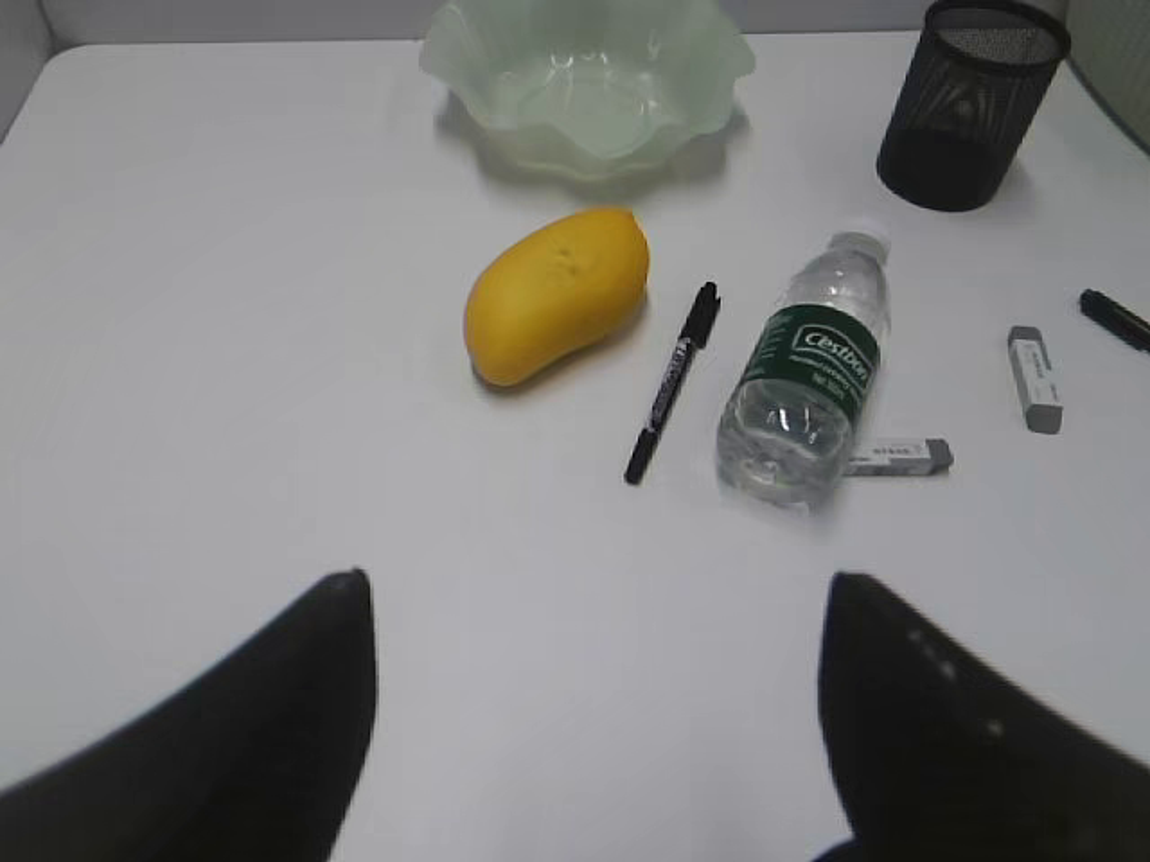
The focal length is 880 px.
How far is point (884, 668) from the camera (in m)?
0.097
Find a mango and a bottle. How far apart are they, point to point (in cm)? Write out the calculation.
Mango: at (568, 282), depth: about 43.4 cm
Bottle: at (796, 403), depth: about 38.9 cm
Offset in the image plane: about 11.7 cm
Depth offset = 43.4 - 38.9 = 4.5 cm
Distance = sqrt(offset in the image plane^2 + depth offset^2) = sqrt(11.7^2 + 4.5^2) = 12.5 cm
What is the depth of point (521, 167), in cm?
57.3
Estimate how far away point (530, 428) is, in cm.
44.1
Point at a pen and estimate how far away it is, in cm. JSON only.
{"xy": [692, 340], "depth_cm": 47.1}
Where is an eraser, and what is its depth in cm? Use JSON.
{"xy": [1032, 367], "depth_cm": 46.5}
